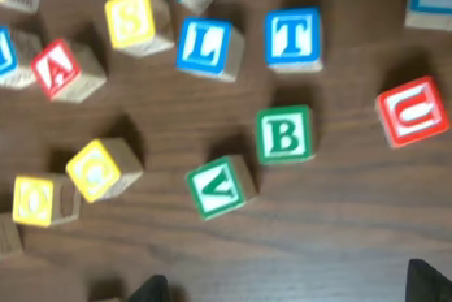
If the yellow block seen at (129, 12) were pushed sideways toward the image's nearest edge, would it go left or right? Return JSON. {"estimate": "left"}
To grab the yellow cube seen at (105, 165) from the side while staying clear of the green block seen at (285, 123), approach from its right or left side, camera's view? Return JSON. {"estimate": "left"}
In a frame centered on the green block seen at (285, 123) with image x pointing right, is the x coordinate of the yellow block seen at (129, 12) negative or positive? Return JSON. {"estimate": "negative"}
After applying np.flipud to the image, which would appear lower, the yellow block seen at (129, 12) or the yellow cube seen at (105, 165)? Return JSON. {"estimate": "the yellow block"}
